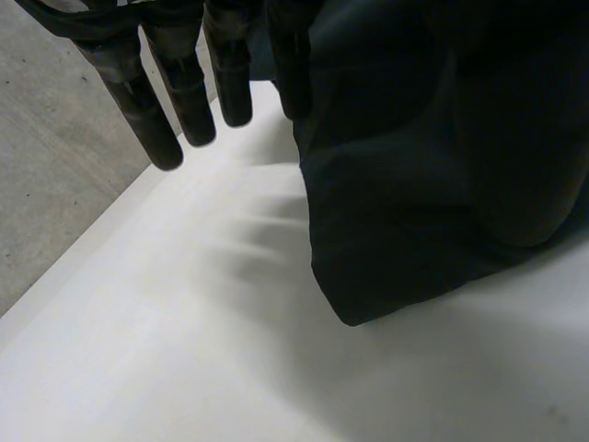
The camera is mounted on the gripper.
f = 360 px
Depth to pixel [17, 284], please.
50.1 cm
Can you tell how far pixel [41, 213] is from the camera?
51.6 cm
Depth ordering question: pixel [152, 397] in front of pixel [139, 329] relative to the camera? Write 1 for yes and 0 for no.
1
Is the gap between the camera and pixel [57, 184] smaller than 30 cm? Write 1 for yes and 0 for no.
0
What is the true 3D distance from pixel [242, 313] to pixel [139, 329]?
9.1 cm
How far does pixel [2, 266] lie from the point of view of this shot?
49.1 cm
